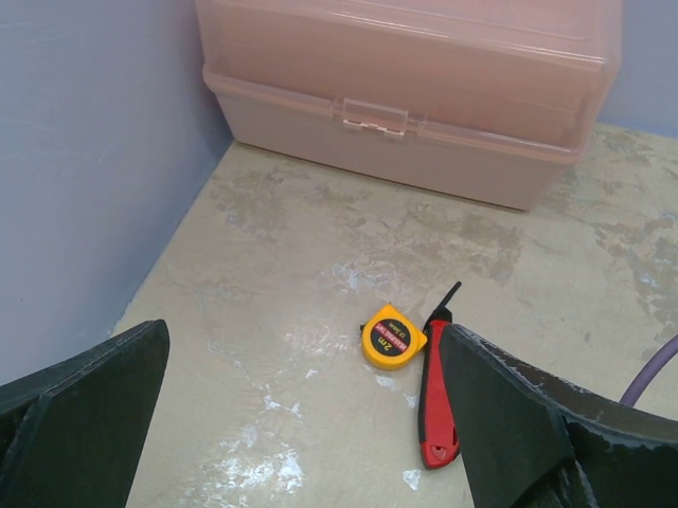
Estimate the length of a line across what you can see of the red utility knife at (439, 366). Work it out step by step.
Physical size ≈ 16.3 cm
Opposite edges: (438, 467), (440, 304)
Size in pixels = sqrt((440 - 438)^2 + (467 - 304)^2) = 163 px
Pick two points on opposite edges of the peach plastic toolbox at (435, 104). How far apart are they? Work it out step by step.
Physical size ≈ 40.6 cm
Opposite edges: (220, 104), (601, 104)
Size in pixels = 601 - 220 = 381 px
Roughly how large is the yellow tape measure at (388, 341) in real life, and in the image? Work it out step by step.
Physical size ≈ 5.8 cm
Opposite edges: (369, 361), (409, 321)
Size in pixels = sqrt((409 - 369)^2 + (361 - 321)^2) = 57 px
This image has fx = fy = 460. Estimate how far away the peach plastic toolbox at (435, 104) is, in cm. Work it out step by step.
Distance = focal length * physical size / size in pixels = 460 * 40.6 / 381 = 49.0 cm
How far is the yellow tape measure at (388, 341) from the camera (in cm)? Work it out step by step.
Distance = focal length * physical size / size in pixels = 460 * 5.8 / 57 = 46.8 cm
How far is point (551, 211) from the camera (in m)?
0.56
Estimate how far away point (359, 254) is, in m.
0.53
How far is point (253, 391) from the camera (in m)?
0.46
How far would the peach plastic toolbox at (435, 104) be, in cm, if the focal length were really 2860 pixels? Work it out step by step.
Distance = focal length * physical size / size in pixels = 2860 * 40.6 / 381 = 304.8 cm
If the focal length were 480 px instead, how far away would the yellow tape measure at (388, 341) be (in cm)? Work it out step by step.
Distance = focal length * physical size / size in pixels = 480 * 5.8 / 57 = 48.8 cm
